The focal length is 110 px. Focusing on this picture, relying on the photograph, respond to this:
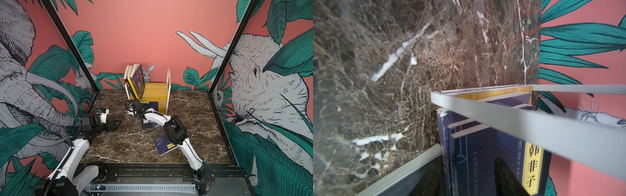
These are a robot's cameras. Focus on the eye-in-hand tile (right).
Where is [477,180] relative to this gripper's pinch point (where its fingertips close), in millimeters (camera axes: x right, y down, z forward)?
(10, 18, 7)

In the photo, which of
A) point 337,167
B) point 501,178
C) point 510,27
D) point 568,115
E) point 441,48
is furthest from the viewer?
point 568,115

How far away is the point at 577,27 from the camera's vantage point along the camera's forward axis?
0.264m

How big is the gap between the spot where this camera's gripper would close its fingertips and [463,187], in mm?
19

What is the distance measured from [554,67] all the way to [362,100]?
1.349 feet

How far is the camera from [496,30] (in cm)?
20.1

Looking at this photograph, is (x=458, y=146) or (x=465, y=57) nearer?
(x=458, y=146)

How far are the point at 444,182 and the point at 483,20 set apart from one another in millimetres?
216

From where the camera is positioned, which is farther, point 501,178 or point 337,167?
point 337,167

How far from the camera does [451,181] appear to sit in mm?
100

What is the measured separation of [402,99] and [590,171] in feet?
1.509

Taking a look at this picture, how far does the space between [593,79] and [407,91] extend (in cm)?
39.1

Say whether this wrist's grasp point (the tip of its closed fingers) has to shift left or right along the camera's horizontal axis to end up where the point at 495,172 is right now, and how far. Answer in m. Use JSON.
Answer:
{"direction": "right", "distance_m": 0.023}

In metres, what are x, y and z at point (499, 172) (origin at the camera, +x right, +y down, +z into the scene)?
(0.022, 0.045, 0.075)

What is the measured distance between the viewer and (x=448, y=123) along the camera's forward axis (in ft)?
0.324

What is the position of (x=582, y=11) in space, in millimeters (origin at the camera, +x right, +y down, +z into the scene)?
(266, -195, 255)

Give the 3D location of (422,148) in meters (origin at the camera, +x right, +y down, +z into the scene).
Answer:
(-0.056, 0.055, 0.138)

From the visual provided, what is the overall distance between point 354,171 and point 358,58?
0.095 meters

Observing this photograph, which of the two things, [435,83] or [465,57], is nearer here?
[435,83]

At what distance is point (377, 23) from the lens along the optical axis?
0.101 metres

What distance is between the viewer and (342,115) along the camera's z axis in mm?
93

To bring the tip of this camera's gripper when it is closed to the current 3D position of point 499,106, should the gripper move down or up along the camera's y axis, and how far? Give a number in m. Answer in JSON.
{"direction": "up", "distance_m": 0.048}

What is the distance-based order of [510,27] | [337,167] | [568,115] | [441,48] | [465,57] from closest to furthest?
[337,167] < [441,48] < [465,57] < [510,27] < [568,115]

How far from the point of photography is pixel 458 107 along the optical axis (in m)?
0.082

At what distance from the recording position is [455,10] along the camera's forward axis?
0.147m

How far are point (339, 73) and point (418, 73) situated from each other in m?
0.061

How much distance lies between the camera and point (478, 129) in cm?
9.6
